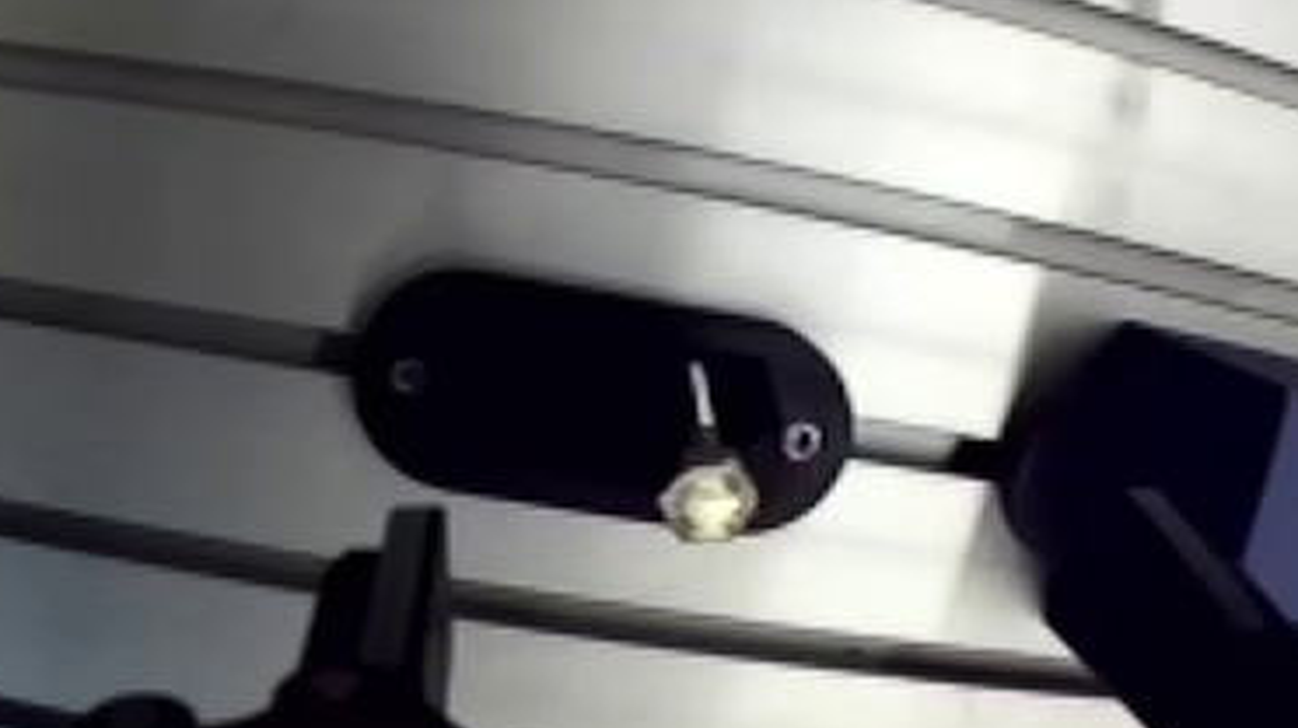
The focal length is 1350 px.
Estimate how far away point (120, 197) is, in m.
0.27
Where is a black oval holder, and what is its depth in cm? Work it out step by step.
Location: (523, 372)
Edge pixels: (351, 361), (847, 446)
Span in pixels = √((847 - 351)² + (446 - 361)²) = 503 px
Actual span ≈ 10.4 cm
Distance = focal length × actual span / span in pixels = 1350 × 10.4 / 503 = 27.9 cm
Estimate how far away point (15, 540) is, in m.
0.29
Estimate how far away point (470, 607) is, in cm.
29.8
